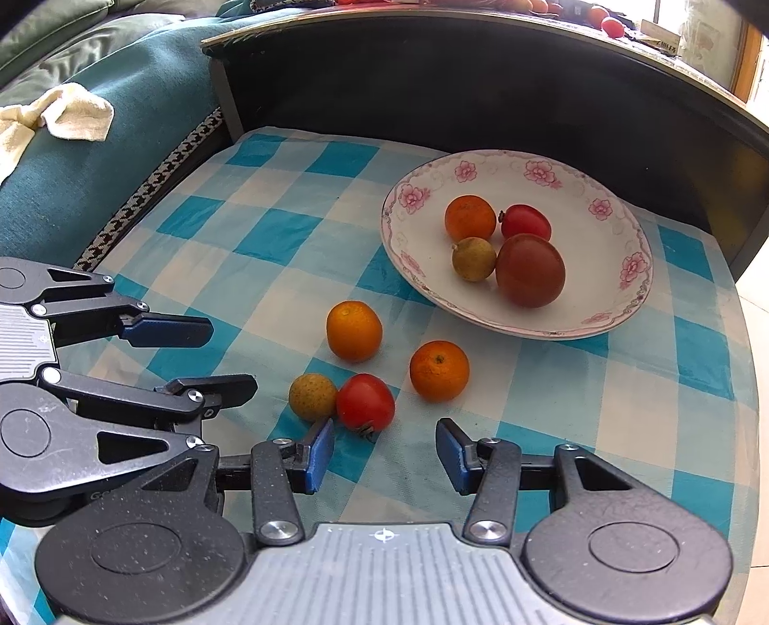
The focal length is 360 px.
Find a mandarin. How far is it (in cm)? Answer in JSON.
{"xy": [353, 326], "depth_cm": 18.1}
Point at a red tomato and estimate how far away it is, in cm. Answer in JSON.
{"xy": [364, 400], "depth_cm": 16.5}
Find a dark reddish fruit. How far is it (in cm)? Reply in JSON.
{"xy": [529, 268], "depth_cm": 17.6}
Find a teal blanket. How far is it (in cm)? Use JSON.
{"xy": [158, 77], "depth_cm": 24.8}
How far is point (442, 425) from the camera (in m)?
0.13
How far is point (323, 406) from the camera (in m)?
0.17
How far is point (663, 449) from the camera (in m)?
0.15
